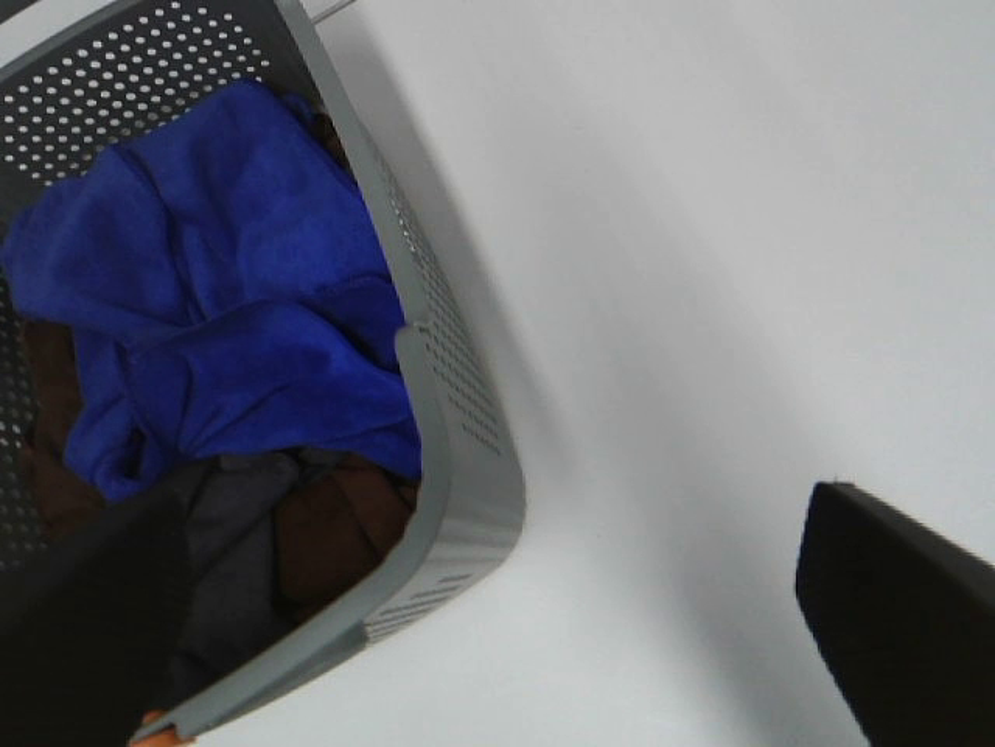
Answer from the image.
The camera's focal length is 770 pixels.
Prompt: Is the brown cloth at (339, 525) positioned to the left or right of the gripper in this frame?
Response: left

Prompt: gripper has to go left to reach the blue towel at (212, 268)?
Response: Yes

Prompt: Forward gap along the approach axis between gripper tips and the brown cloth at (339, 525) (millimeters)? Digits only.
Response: 238

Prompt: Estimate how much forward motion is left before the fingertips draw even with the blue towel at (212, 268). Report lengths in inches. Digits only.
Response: 13.0

